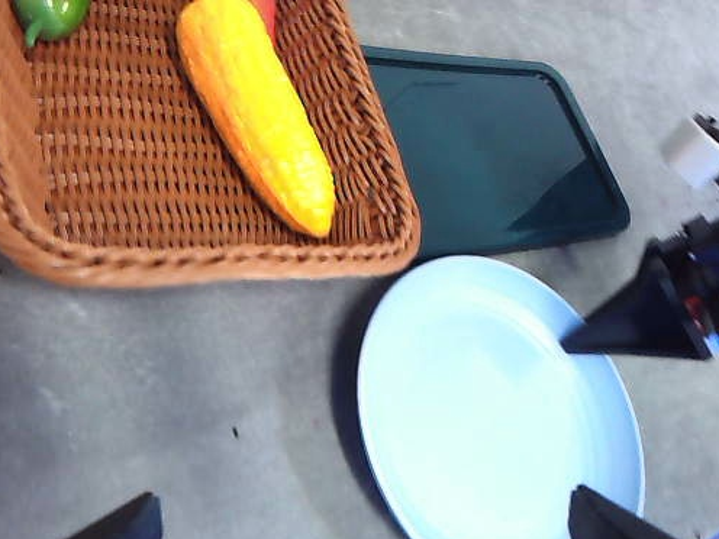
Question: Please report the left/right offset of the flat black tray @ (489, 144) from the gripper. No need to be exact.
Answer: right 90 millimeters

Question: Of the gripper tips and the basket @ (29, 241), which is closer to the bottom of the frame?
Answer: the gripper tips

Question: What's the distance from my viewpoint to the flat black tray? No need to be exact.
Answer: 494 millimeters

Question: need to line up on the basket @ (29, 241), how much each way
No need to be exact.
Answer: left 123 millimeters, up 24 millimeters

